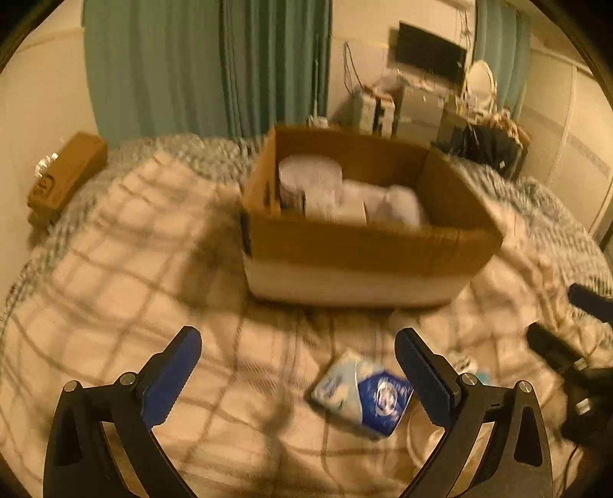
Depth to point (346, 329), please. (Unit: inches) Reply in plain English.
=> Measured from the camera, point (346, 329) is 8.4 inches away.
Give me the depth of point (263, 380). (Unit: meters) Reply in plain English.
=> Point (263, 380) lies at roughly 0.161 meters from the camera.
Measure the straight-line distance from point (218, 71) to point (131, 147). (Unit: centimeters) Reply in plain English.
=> The direct distance between point (218, 71) and point (131, 147) works out to 164.2 centimeters.
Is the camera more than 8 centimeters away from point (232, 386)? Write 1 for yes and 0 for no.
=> 1
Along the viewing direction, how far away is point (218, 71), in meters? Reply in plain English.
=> The estimated depth of point (218, 71) from the camera is 1.428 meters.
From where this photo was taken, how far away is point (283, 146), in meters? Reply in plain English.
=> Relative to the camera, point (283, 146) sits at a depth of 0.273 meters.
